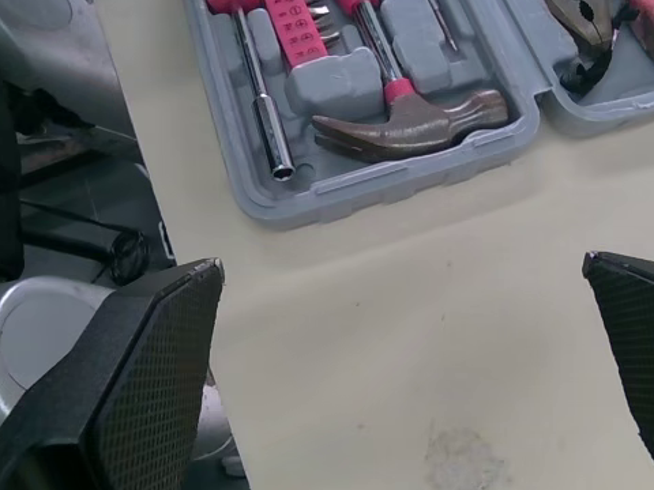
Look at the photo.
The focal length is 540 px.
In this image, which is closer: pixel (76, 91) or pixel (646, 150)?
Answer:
Pixel (646, 150), it seems.
